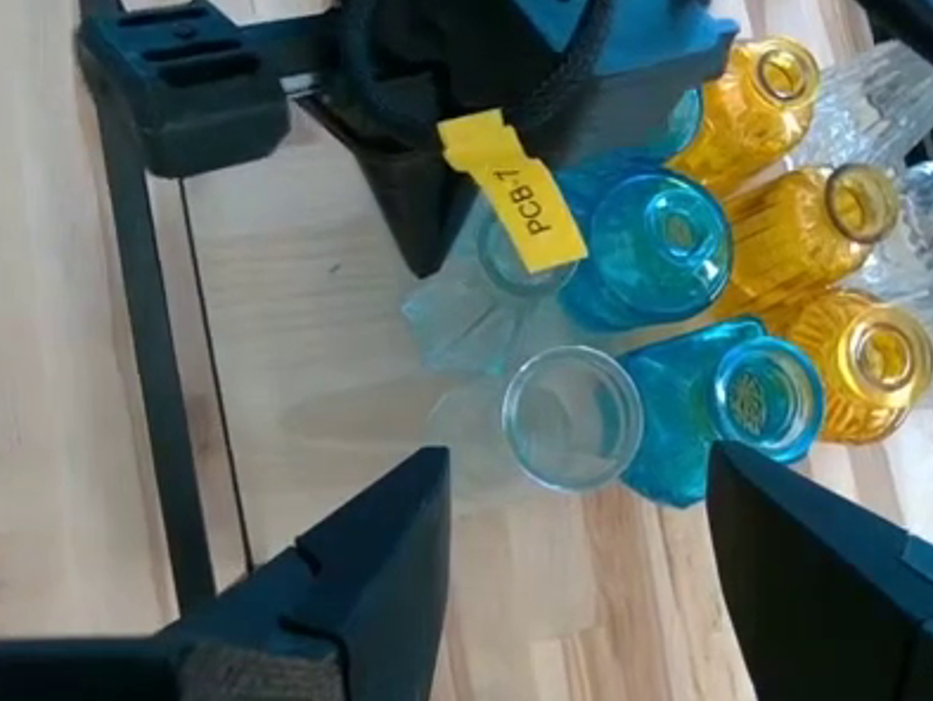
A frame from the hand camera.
Q: What about the amber vase located at 813,223, within 400 millimetres of the jaw tips?
A: Yep.
Q: Is the amber-yellow vase located at 865,342 further left than the gripper is?
A: Nope.
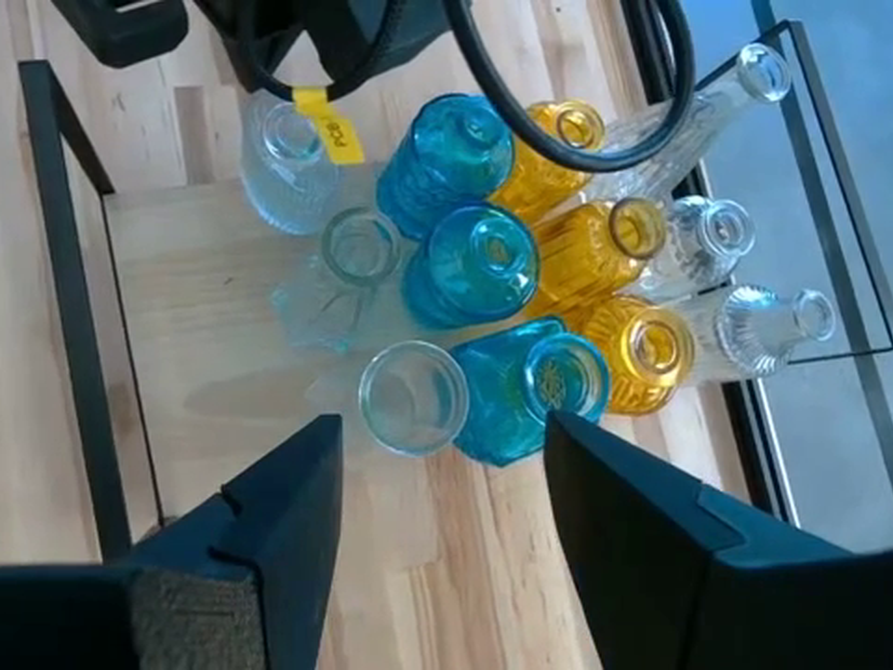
Q: What about the amber vase located at 603,239, within 140 millimetres of the jaw tips?
A: Nope.
Q: Is the amber-yellow vase located at 640,334 further left than the gripper is?
A: Nope.
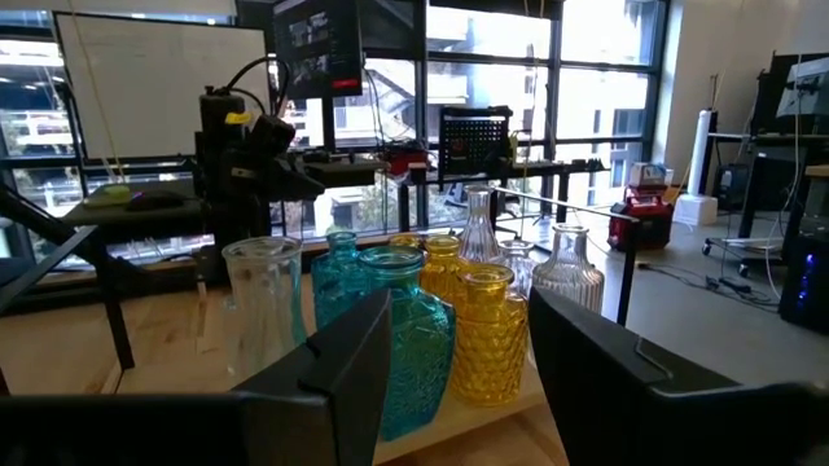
Q: What about the teal-blue vase located at 393,263, within 90 millimetres of the jaw tips?
A: Nope.
Q: Is the amber-yellow vase located at 490,338 further left than the gripper is?
A: Nope.
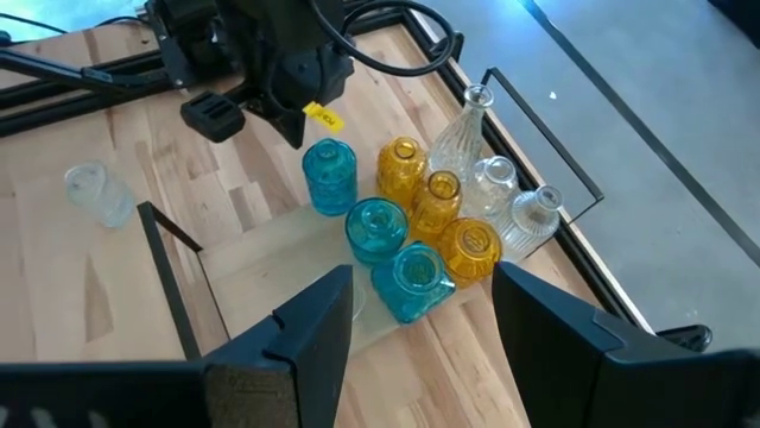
Q: What about the amber-yellow vase located at 468,245, within 730 millimetres of the jaw tips?
A: Yep.
Q: Is the amber vase located at 436,201 further left than the gripper is?
A: Nope.
